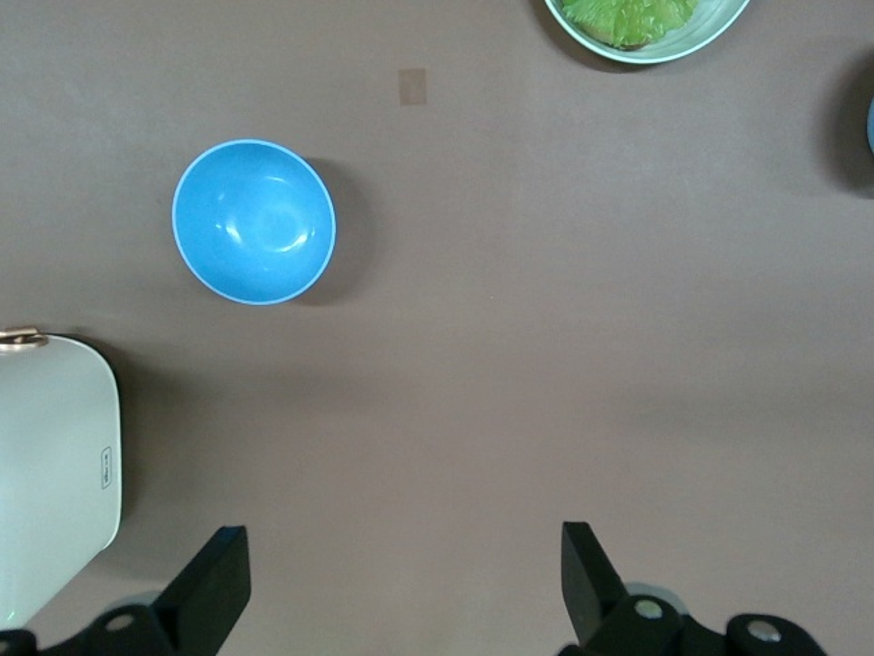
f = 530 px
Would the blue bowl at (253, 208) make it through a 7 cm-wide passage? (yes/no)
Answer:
no
